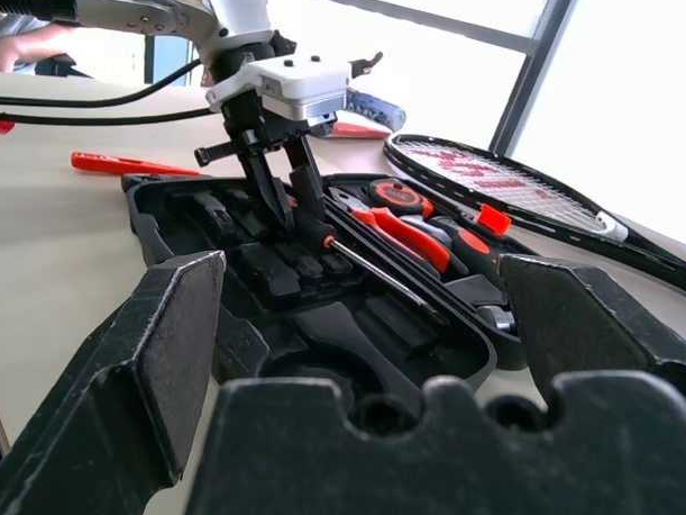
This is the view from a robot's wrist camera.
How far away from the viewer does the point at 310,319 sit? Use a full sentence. Seen from the camera, the point at 310,319 lies at a depth of 235 mm.
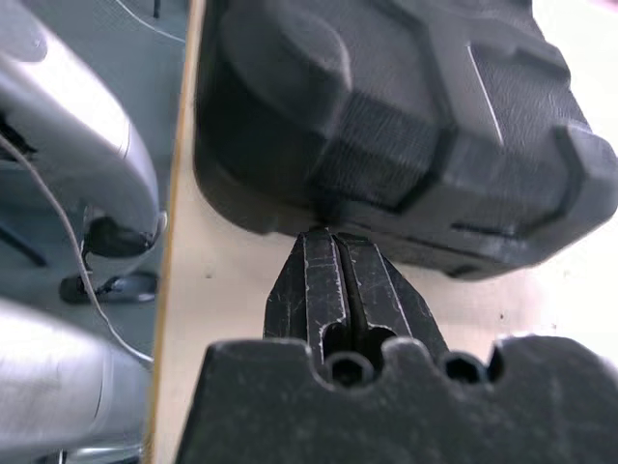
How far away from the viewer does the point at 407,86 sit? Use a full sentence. Seen from the camera, the point at 407,86 lies at a depth of 99 mm.
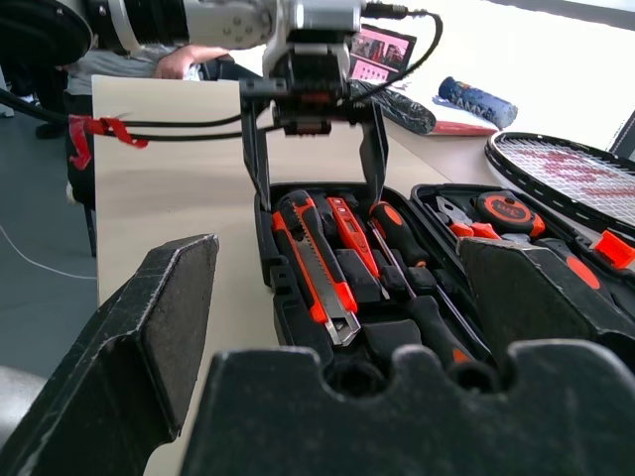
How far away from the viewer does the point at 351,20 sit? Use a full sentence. Seen from the camera, the point at 351,20 lies at a depth of 249 mm.
